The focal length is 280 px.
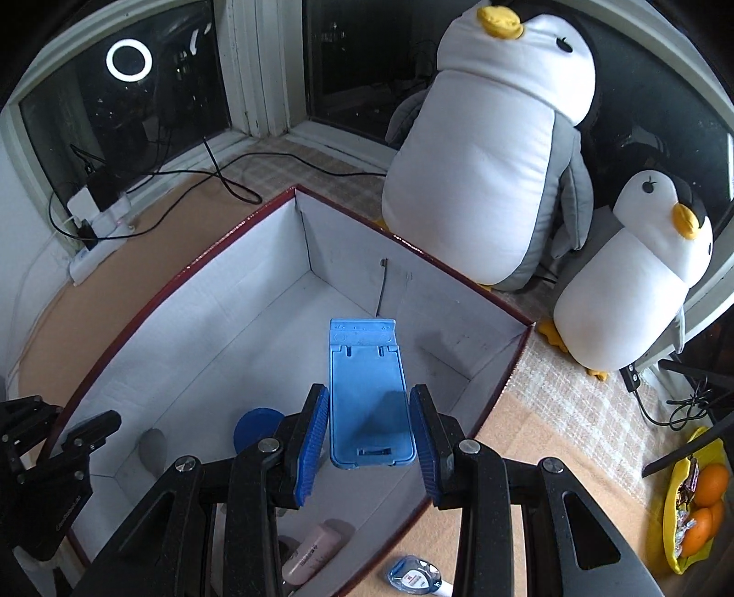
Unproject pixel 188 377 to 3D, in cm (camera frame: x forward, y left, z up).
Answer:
(20.6, 15.6, -5.1)

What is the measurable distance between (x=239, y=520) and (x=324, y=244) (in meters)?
0.208

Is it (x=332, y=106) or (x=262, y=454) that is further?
(x=332, y=106)

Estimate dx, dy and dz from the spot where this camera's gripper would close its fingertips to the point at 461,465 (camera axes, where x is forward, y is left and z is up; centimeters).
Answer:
(-5.8, -2.6, -0.6)

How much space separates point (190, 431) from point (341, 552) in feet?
0.506

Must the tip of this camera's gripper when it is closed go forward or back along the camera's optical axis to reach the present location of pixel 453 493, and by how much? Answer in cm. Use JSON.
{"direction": "back", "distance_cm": 6.7}

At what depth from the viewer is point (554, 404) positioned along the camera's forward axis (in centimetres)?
22.1

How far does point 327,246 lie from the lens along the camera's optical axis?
0.225m

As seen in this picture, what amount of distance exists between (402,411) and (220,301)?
0.518ft

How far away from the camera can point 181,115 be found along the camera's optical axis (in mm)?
324

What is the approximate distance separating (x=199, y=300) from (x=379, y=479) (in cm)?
18.4

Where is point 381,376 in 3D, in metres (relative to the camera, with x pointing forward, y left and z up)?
(0.125, -0.006, -0.026)

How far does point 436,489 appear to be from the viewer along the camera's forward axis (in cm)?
6.6

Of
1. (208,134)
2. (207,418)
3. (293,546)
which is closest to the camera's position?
(293,546)

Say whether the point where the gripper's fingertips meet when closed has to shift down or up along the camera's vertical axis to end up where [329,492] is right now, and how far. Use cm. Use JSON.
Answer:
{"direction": "down", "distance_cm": 9.1}

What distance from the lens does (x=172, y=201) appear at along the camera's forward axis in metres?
0.343

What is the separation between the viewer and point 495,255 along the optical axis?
217 millimetres

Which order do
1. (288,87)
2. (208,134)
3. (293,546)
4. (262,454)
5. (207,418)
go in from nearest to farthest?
1. (262,454)
2. (293,546)
3. (207,418)
4. (288,87)
5. (208,134)

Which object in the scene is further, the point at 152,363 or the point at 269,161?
the point at 269,161

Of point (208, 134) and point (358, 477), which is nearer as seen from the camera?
point (358, 477)

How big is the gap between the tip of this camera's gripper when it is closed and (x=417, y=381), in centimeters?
10.5

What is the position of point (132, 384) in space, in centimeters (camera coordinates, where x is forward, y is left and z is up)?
(14.9, 17.2, -4.8)

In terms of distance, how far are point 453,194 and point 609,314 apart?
0.551 feet

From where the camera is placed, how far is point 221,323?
0.210 metres

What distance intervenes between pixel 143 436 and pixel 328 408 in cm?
20.7

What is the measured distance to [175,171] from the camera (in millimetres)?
366

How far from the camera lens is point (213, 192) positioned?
350 mm
